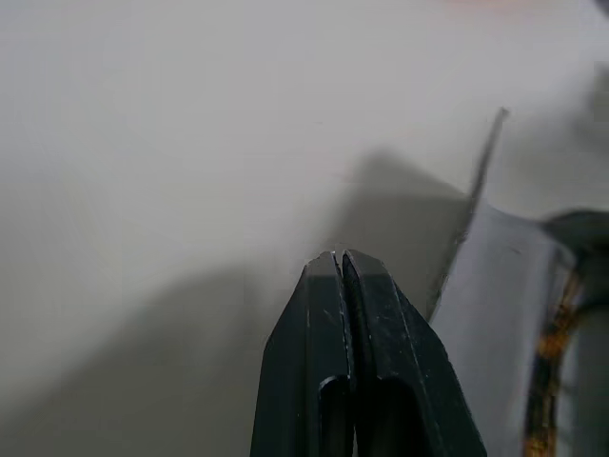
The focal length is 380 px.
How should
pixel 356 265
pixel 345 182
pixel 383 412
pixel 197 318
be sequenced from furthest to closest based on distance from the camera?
pixel 345 182
pixel 197 318
pixel 356 265
pixel 383 412

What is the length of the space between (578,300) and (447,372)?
120mm

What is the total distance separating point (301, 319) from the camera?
6.9 centimetres

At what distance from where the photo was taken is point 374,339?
0.062 meters

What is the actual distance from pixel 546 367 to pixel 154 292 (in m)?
0.131

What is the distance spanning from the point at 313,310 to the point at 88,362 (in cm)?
7.0

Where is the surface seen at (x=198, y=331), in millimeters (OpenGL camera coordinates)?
(-31, -29, -110)

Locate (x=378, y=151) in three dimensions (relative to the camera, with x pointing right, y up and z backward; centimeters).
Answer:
(3.2, 3.5, -16.6)

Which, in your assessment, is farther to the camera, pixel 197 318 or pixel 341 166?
pixel 341 166

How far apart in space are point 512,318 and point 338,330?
0.326 ft

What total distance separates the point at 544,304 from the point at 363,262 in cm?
10.0

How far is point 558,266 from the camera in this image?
0.500 feet

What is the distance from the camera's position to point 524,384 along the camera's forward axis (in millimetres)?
120

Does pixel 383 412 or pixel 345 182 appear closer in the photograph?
pixel 383 412

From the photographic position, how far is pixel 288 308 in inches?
2.90

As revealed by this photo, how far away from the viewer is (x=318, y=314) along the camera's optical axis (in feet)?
0.222

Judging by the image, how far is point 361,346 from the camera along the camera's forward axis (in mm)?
64

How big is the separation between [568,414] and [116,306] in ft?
0.473

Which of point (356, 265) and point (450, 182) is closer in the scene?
point (356, 265)

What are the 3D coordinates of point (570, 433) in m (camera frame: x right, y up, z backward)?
(0.083, -0.063, -0.116)

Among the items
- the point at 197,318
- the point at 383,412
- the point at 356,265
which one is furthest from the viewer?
the point at 197,318

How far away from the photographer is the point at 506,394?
116 millimetres

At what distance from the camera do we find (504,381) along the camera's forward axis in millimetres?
119
